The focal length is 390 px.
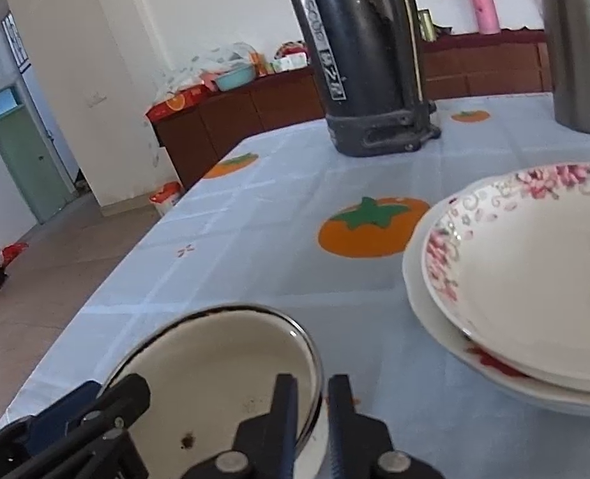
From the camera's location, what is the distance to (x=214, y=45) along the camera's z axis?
249.0 cm

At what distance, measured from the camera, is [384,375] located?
171 millimetres

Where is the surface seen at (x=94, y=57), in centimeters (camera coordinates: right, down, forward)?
(-169.6, -159.7, 276.5)

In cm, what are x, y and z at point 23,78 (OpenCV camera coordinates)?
(-401.2, -253.5, 444.0)

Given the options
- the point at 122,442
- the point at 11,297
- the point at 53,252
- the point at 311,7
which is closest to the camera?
the point at 122,442

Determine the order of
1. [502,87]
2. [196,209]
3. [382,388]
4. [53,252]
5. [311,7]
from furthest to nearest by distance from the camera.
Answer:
[53,252], [502,87], [196,209], [311,7], [382,388]

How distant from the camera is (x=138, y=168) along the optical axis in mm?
3286

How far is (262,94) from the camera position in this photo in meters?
2.15

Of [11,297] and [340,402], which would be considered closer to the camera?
[340,402]

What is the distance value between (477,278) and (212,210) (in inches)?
12.34

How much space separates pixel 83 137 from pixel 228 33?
1.87m

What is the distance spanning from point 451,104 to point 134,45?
9.393 feet

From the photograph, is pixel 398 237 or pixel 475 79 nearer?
pixel 398 237

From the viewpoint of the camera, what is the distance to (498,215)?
204 mm

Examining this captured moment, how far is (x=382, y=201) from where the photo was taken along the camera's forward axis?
0.32 metres

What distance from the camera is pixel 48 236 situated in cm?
419.7

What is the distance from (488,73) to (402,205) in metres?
1.83

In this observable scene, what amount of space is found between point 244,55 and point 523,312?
8.470 feet

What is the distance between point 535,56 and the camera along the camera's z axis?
5.015 feet

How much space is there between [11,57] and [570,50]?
638.1cm

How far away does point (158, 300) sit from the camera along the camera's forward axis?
0.30 m

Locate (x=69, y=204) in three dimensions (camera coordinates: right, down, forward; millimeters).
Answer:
(-3446, -629, 5286)
